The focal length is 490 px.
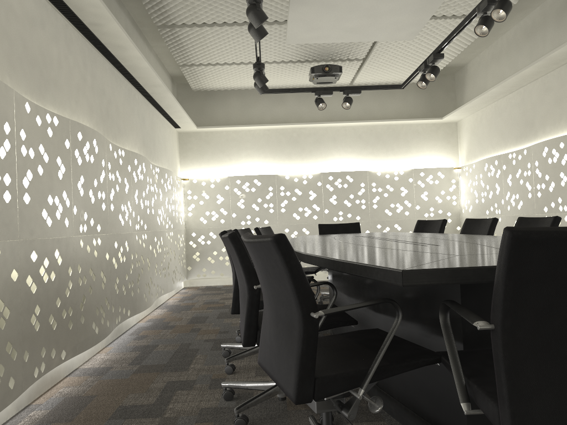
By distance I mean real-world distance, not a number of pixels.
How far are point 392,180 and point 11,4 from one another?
4939 mm

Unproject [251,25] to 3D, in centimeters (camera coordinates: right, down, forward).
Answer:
(-19, -111, 292)

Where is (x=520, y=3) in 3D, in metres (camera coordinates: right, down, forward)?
(2.14, -1.89, 4.43)

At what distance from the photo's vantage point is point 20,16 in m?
2.34

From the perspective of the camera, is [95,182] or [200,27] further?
[200,27]

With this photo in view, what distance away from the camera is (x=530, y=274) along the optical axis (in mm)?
987

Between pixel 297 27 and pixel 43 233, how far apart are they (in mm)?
2188

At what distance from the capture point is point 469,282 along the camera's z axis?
1193mm

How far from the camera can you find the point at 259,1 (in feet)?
8.97

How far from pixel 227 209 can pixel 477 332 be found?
16.4 feet

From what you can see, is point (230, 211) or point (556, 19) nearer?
point (556, 19)

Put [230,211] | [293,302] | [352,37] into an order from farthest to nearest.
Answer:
[230,211]
[352,37]
[293,302]

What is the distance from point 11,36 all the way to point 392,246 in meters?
1.97

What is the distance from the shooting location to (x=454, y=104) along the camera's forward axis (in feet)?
21.5

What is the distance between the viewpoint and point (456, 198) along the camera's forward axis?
6389mm

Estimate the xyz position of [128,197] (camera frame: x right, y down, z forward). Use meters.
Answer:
(-1.20, -0.11, 3.80)

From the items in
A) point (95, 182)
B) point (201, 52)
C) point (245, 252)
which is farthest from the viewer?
point (201, 52)

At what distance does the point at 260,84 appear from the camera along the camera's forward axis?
3.92 meters

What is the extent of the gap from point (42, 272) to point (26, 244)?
1.09 ft

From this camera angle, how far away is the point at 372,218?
20.8ft

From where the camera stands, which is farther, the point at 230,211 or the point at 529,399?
the point at 230,211

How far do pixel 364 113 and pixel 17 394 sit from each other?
5.40 m

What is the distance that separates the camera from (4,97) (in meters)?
2.03
